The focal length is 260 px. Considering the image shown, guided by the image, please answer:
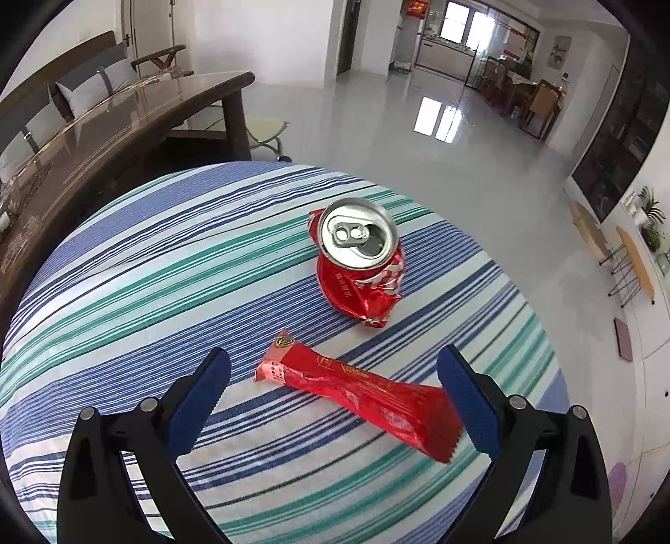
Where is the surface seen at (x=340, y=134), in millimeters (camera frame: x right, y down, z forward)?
(34, -847, 1313)

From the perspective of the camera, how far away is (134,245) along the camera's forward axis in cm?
20.2

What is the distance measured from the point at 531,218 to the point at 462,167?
519 mm

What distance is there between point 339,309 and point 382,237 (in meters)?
0.058

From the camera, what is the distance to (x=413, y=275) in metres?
0.214

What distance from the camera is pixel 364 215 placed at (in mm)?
167

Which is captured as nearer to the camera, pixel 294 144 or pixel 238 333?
pixel 238 333

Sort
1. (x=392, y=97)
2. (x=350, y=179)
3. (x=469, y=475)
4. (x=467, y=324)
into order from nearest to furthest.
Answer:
(x=469, y=475) → (x=467, y=324) → (x=350, y=179) → (x=392, y=97)

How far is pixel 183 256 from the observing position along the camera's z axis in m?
0.201

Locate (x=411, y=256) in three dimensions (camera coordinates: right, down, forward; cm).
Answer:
(7.0, -2.2, 22.6)

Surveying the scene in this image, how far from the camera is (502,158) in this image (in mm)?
1551

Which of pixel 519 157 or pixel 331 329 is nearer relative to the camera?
pixel 331 329

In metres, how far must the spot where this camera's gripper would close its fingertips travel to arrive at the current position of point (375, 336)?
0.058

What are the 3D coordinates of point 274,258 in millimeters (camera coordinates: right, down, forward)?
(-49, -18, 209)

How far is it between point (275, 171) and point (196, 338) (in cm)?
20.6

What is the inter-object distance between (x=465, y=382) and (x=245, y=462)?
0.444ft

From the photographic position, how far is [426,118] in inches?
68.15

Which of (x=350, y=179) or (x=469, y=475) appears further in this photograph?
(x=350, y=179)

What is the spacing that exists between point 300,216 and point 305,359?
14.9 centimetres

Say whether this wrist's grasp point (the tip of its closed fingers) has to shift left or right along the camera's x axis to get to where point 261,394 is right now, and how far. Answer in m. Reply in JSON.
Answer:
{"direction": "left", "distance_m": 0.047}

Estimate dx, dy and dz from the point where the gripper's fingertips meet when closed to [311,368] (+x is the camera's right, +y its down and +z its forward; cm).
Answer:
(-1.2, 1.2, 0.0)

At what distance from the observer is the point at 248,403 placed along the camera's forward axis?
14.6 centimetres

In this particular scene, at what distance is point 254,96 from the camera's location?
5.418 ft

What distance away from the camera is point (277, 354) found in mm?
139

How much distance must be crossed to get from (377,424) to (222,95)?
66.8 cm

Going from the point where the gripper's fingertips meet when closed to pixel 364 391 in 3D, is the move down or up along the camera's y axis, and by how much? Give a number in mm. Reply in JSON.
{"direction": "down", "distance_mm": 20}

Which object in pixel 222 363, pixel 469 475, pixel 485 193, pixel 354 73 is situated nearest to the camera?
pixel 222 363
